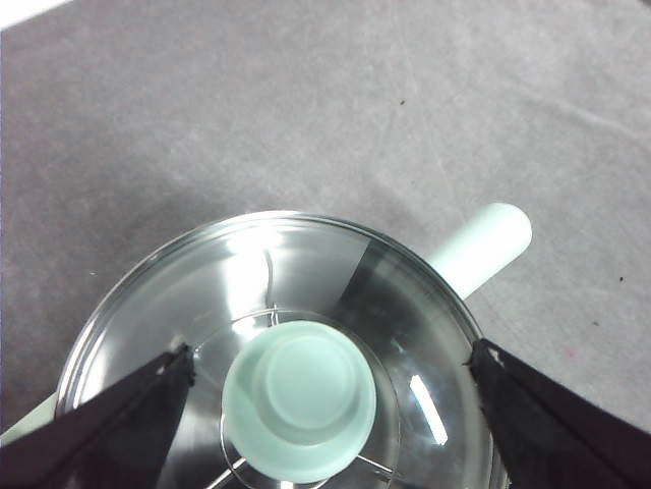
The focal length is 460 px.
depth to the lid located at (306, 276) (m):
0.211
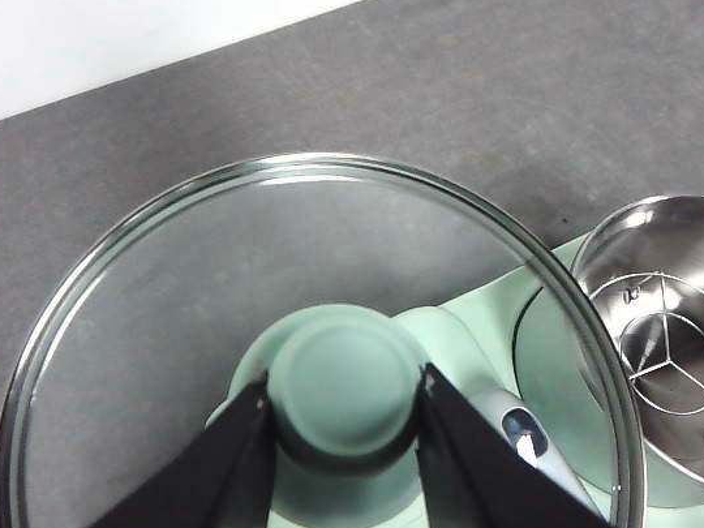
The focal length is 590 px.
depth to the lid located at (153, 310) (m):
0.428
